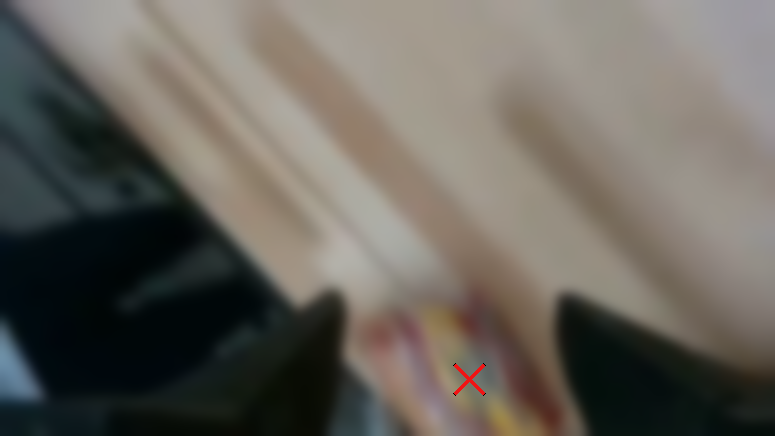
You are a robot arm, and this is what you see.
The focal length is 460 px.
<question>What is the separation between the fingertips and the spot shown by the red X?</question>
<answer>Approximately 0.21 meters</answer>
